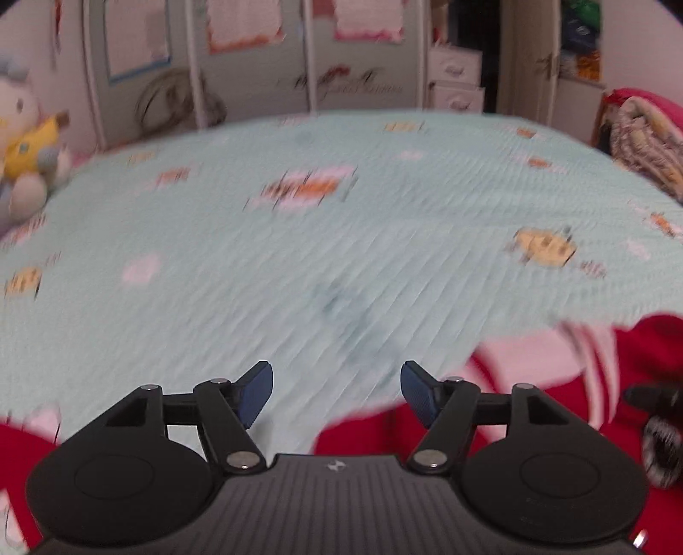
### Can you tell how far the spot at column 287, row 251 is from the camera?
13.0 in

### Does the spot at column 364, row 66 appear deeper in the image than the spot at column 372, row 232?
Yes

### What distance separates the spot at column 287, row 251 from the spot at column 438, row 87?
76.4 in

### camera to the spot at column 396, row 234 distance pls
13.8 in

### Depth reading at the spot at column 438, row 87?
64.7 in

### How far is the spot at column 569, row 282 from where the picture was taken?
10.9 in

